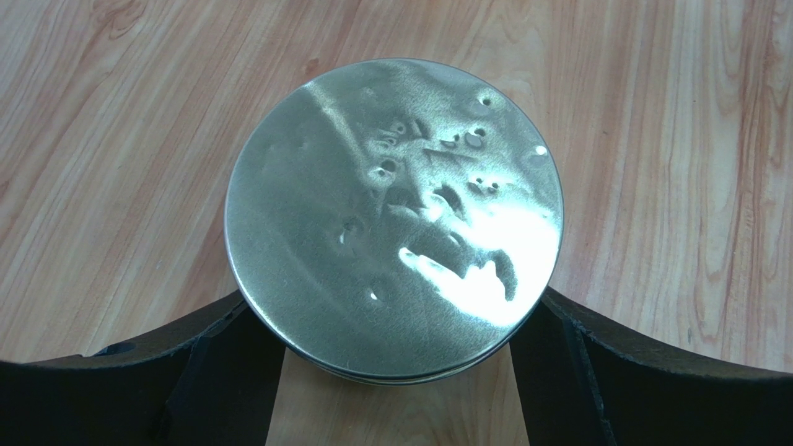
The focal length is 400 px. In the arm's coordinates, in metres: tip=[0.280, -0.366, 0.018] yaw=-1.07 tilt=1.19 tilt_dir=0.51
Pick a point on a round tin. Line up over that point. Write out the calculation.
Round tin: at (393, 218)
Going straight down, the gripper lands at: (400, 278)
Gap right in the picture ≈ 0.001 m
Gap up in the picture ≈ 0.002 m
Picture right, in the arm's axes = (cos(yaw), sin(yaw)) = (cos(-1.07), sin(-1.07)) = (0.480, -0.877)
Picture up, in the arm's axes = (-sin(yaw), cos(yaw)) = (0.877, 0.480)
Move = gap right × picture right + gap up × picture up = 0.001 × (0.480, -0.877) + 0.002 × (0.877, 0.480) = (0.002, 0.000) m
New position = tip + move = (0.280, -0.366) + (0.002, 0.000) = (0.282, -0.366) m
Length of the move = √(0.002² + 0.000²) = 0.002 m
Lined up to begin with (within 0.02 m)? 0.002 < 0.02, so yes
